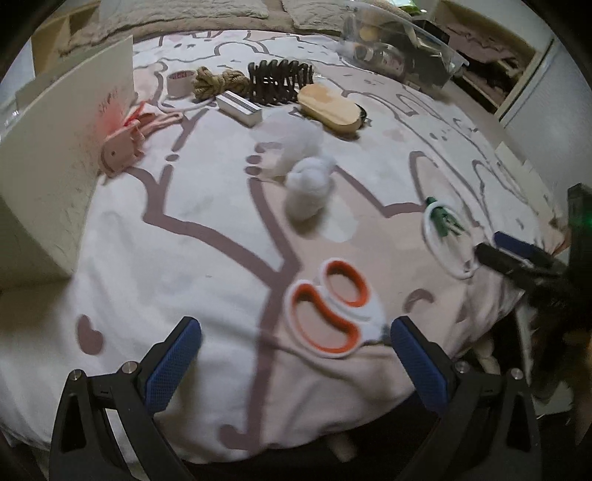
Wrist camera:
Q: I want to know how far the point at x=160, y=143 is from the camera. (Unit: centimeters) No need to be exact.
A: Roughly 19cm.
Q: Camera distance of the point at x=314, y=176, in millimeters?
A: It's about 149mm away.
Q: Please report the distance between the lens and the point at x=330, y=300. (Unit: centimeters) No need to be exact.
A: Maybe 14cm.
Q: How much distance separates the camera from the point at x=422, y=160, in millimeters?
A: Somewhere near 260mm.
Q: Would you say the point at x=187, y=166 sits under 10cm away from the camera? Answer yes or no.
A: No
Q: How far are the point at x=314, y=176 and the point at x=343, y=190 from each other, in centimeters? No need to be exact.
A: Roughly 5cm.
